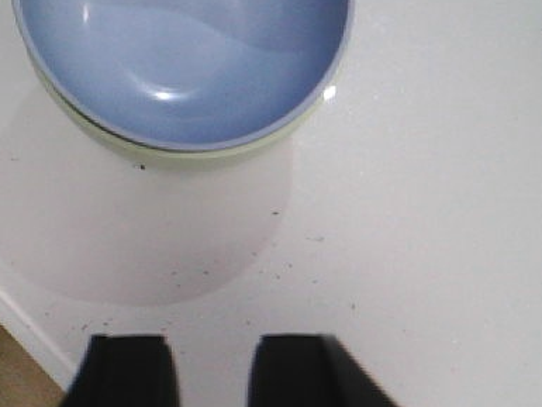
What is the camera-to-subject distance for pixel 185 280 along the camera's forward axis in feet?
0.991

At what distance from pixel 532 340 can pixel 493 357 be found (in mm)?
20

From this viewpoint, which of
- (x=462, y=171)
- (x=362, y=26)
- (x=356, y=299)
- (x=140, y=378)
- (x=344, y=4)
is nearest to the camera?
(x=140, y=378)

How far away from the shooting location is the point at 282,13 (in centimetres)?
31.8

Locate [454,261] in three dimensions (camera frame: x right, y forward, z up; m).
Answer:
(0.082, 0.325, -0.026)

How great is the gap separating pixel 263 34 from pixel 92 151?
0.097 m

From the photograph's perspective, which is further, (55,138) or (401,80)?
(401,80)

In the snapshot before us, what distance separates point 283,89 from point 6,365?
2.587 feet

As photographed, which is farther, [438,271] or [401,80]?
[401,80]

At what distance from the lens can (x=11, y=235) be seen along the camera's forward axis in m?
0.298

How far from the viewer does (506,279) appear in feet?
1.068

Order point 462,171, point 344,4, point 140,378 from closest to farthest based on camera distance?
point 140,378
point 344,4
point 462,171

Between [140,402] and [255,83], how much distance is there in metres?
0.237

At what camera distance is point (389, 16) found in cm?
37.1

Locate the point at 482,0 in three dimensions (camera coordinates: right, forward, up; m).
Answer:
(0.111, 0.383, 0.107)

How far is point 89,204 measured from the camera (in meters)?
0.308

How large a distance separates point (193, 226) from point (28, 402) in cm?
73.1

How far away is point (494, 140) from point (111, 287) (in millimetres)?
197

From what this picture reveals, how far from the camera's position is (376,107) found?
1.144 feet

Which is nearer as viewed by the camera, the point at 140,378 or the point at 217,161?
the point at 140,378

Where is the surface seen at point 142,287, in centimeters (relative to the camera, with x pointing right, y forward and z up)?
(-5.6, 29.8, -3.7)

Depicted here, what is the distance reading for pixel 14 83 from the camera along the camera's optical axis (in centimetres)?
32.5

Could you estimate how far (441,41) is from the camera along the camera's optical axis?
36.9cm
